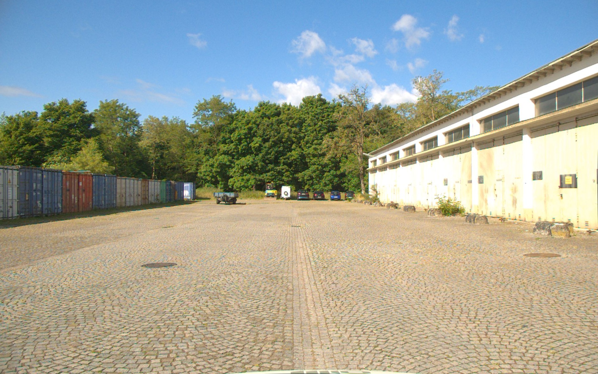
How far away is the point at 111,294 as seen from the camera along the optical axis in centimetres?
785

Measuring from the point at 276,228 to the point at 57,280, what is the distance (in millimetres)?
13905

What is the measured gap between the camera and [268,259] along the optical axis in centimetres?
1176

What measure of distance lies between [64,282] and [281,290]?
410 cm

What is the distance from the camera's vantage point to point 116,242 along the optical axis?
17.2 metres

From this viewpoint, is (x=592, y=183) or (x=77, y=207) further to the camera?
(x=77, y=207)

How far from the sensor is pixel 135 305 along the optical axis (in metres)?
7.02

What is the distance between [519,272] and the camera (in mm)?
8765

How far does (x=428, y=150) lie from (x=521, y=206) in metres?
13.4

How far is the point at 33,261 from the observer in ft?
40.1

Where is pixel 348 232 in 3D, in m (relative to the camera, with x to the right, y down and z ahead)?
(1.71, 1.74, 19.01)

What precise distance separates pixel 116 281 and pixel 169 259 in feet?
9.38

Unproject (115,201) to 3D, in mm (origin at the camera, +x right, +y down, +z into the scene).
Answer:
(-15240, 1374, 40603)

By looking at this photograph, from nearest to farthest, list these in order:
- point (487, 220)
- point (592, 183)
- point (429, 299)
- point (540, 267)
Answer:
1. point (429, 299)
2. point (540, 267)
3. point (592, 183)
4. point (487, 220)

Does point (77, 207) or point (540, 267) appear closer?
point (540, 267)

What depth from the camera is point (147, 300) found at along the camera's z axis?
722 centimetres

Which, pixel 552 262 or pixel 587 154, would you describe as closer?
pixel 552 262

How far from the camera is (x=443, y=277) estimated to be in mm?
8668

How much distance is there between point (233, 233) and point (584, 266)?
1301 centimetres

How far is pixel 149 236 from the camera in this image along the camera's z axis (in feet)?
64.7

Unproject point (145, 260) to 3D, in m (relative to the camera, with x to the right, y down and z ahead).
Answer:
(-3.70, 1.70, 11.78)

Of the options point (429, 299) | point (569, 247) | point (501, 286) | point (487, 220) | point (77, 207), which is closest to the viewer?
point (429, 299)

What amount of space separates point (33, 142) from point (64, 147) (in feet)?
13.1
